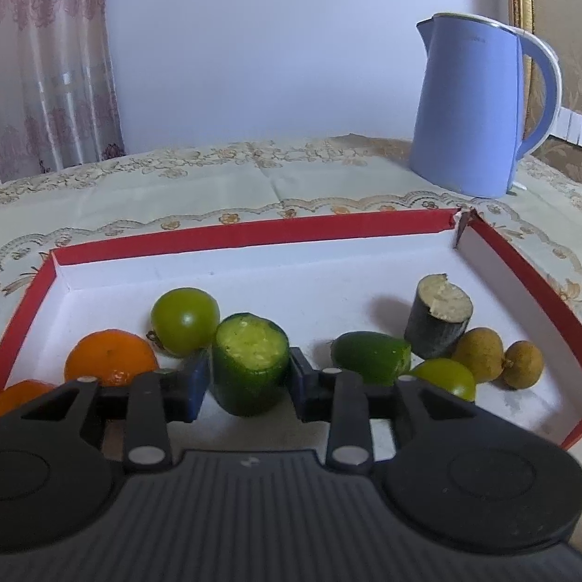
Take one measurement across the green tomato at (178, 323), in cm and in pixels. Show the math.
Real size ~ 3.5 cm
Endpoints: (155, 334), (218, 306)
Size in the image = sqrt((218 - 155)**2 + (334 - 306)**2) = 69 px
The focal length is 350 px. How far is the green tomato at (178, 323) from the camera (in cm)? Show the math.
Distance = focal length * real size / size in the image = 350 * 3.5 / 69 = 17.8 cm
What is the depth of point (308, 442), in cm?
13.7
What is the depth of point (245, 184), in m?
0.374
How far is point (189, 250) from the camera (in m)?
0.227
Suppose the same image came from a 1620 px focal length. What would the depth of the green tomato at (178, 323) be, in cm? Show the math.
Distance = focal length * real size / size in the image = 1620 * 3.5 / 69 = 82.2 cm
